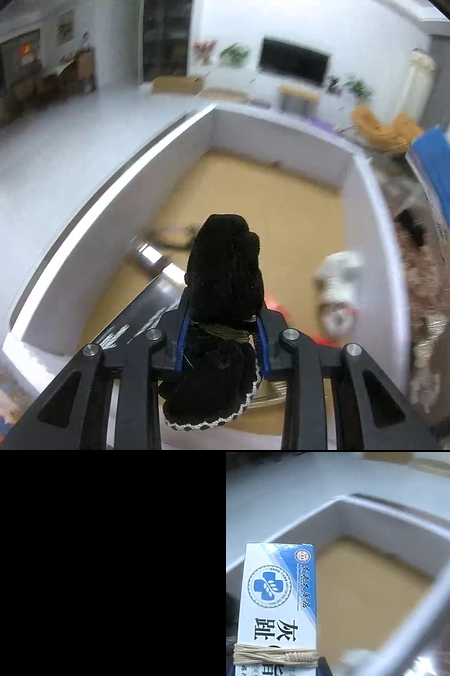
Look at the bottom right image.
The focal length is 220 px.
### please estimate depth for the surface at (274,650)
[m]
0.098 meters.

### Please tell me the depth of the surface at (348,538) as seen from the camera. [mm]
534 millimeters.

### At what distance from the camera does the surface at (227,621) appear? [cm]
23.9 centimeters.

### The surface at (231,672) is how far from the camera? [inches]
3.4 inches.

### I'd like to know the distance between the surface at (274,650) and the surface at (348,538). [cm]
45.2 centimeters.

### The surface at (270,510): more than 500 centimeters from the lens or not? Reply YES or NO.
NO.

